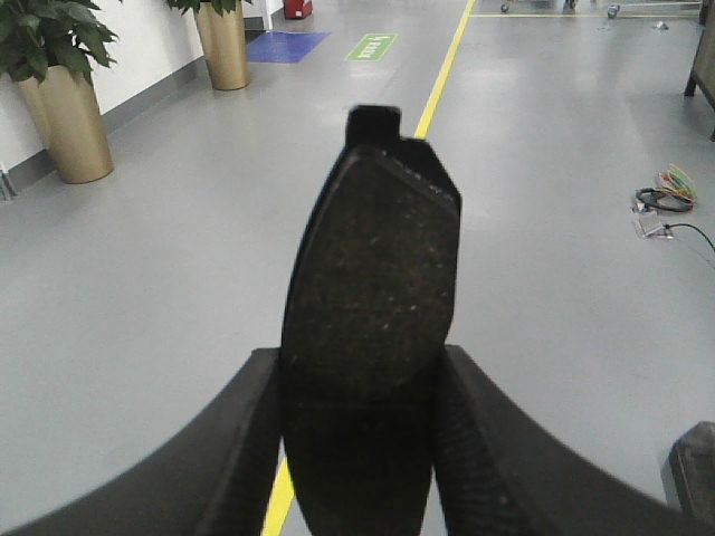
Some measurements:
Pick the nearer of the spot at pixel (57, 394) and the spot at pixel (297, 103). -> The spot at pixel (57, 394)
Give me the direct distance from the spot at pixel (136, 337) to the spot at pixel (297, 103). -> Approximately 2.04 metres
Is the camera closer to the spot at pixel (561, 103) than to the spot at pixel (197, 223)? Yes or no? -> No
what is distance of the spot at pixel (117, 104) to the camera -> Approximately 3.09 metres
How much distance separates the camera from the spot at pixel (658, 85)? -> Approximately 3.28 metres
I want to know how far the spot at pixel (136, 337) is from the camera. -> Approximately 1.67 metres
